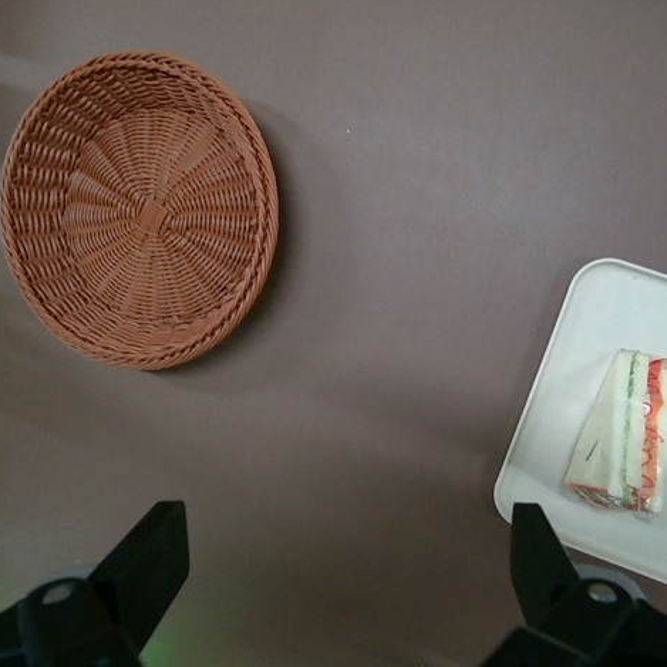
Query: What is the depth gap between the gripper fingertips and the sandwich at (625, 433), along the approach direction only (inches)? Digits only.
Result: 10.4
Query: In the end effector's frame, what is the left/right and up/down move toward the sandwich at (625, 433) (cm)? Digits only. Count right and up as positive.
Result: (+19.7, -7.2)
